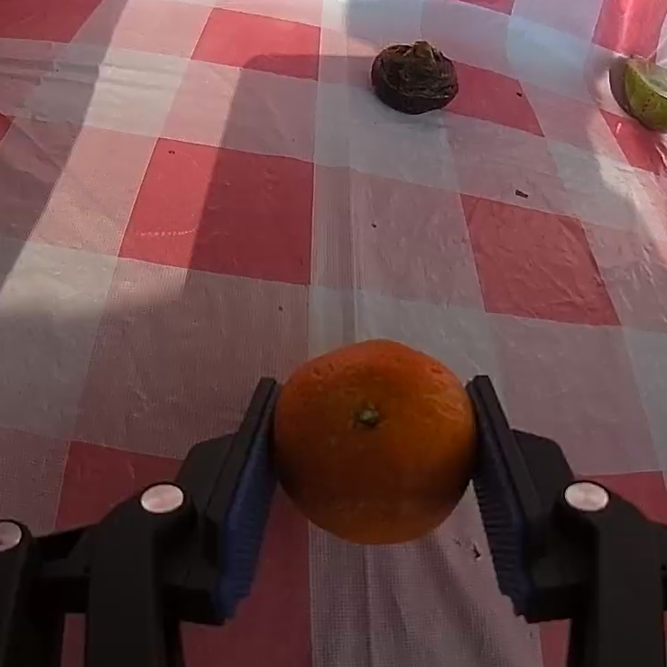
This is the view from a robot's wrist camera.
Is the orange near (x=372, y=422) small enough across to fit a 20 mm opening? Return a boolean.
false
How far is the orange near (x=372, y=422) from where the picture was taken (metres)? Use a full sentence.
The orange near (x=372, y=422) has a depth from the camera of 0.093 m.
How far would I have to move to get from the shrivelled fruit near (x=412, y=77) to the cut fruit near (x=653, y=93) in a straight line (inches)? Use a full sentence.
The 3D distance between the shrivelled fruit near (x=412, y=77) and the cut fruit near (x=653, y=93) comes to 6.6 in.
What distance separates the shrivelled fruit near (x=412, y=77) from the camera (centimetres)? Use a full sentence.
From the viewpoint of this photo, the shrivelled fruit near (x=412, y=77) is 23.0 cm away.
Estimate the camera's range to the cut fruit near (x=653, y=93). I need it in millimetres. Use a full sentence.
From the viewpoint of this photo, the cut fruit near (x=653, y=93) is 300 mm away.
